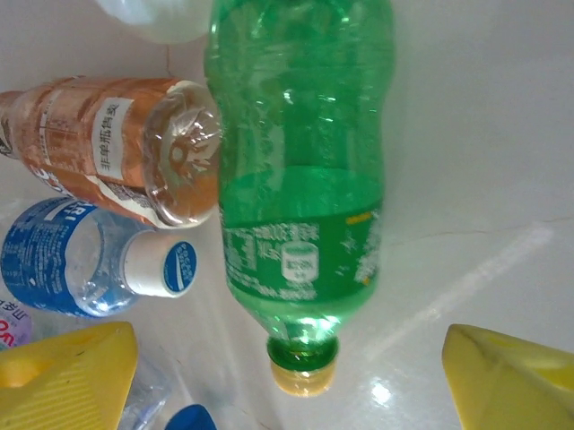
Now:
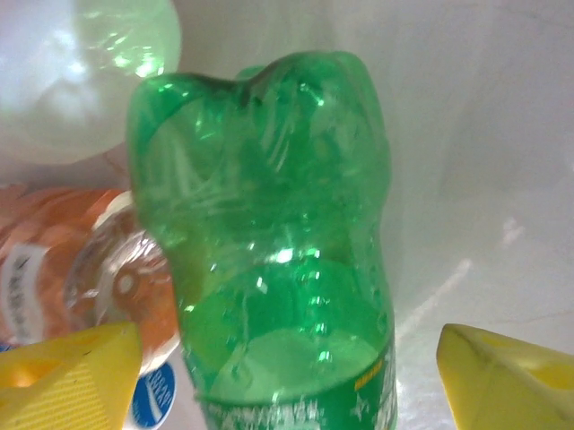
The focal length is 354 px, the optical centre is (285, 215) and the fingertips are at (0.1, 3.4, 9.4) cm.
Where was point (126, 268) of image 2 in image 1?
[179, 141]
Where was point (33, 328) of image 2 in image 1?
[114, 159]
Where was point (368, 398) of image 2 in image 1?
[356, 239]
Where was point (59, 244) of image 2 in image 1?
[142, 97]
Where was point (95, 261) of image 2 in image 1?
[166, 114]
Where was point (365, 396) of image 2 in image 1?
[354, 236]
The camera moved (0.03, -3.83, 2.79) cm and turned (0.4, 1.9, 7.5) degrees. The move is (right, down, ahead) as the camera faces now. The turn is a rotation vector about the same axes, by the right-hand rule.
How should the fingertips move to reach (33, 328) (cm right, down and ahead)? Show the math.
Same point in image 1: (114, 159)
Lens distortion: small
Corrected for the turn = (114, 159) rotated by (-0.4, -1.9, -7.5) degrees = (94, 185)
Parallax in y = 185 − 328 = -143 px
Pixels from centre = 185 − 215 = -30 px
Depth = (focal length × move down − pixels from centre × move ahead) ÷ parallax = (354 × (-3.83) − (-30) × 2.79) ÷ (-143) = (-1355.82 − (-83.7)) ÷ (-143) = -1272.12 ÷ (-143) = 8.9 cm
Right of the camera = (x − centre x) × depth ÷ focal length = (33 − 285) × 8.9 ÷ 354 = -6.3 cm
Down from the camera = (y − centre y) × depth ÷ focal length = (328 − 215) × 8.9 ÷ 354 = 2.8 cm
From the fingertips = (right, down, depth) − fingertips = (-6.3, 2.8, 8.9) − (0.1, 3.4, 9.4) = (-6.4, -0.6, -0.5) cm
Between the fingers? no
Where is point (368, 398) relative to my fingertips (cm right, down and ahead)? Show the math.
Same point in image 1: (356, 239)
Lens distortion: small
Corrected for the turn = (356, 239) rotated by (-0.4, -1.9, -7.5) degrees = (347, 233)
Parallax in y = 233 − 398 = -165 px
Pixels from centre = 233 − 215 = 18 px
Depth = (focal length × move down − pixels from centre × move ahead) ÷ parallax = (354 × (-3.83) − 18 × 2.79) ÷ (-165) = (-1355.82 − 50.22) ÷ (-165) = -1406.04 ÷ (-165) = 8.5 cm
Right of the camera = (x − centre x) × depth ÷ focal length = (368 − 285) × 8.5 ÷ 354 = 2.0 cm
Down from the camera = (y − centre y) × depth ÷ focal length = (398 − 215) × 8.5 ÷ 354 = 4.4 cm
From the fingertips = (right, down, depth) − fingertips = (2.0, 4.4, 8.5) − (0.1, 3.4, 9.4) = (1.9, 1.0, -0.9) cm
Between the fingers? yes
